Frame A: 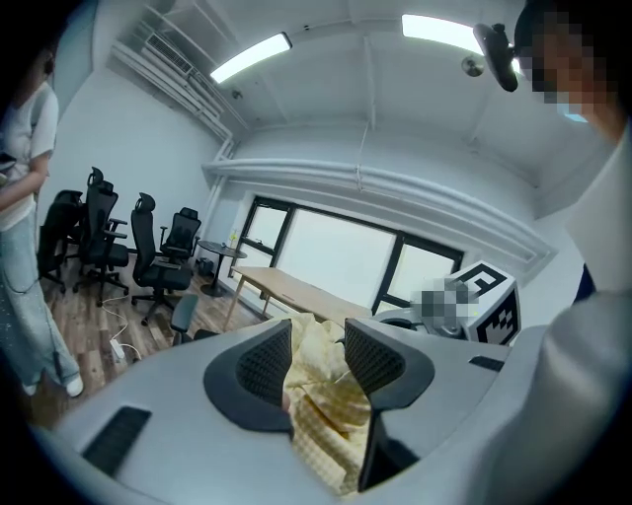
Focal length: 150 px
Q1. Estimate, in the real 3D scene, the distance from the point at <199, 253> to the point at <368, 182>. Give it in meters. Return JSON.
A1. {"answer_m": 3.55}

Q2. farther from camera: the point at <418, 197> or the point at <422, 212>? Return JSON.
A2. {"answer": "point at <422, 212>"}

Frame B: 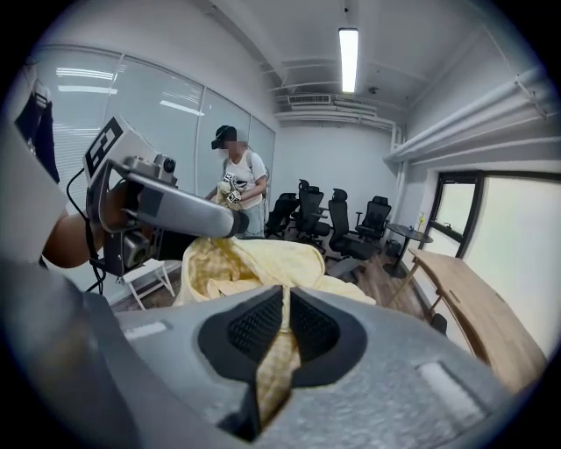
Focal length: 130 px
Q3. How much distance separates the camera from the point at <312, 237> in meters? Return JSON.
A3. {"answer_m": 2.70}

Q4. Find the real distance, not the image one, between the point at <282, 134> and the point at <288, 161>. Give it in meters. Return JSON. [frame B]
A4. {"answer_m": 0.85}

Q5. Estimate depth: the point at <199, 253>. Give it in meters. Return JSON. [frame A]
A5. {"answer_m": 2.84}

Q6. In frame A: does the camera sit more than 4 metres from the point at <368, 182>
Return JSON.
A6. {"answer": false}

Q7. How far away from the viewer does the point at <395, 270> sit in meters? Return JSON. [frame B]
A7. {"answer_m": 1.90}

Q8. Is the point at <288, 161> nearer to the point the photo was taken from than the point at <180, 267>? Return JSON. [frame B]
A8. {"answer": false}

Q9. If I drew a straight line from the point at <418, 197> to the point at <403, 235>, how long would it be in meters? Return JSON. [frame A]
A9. {"answer_m": 0.70}

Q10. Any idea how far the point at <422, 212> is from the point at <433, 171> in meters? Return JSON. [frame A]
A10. {"answer_m": 0.65}

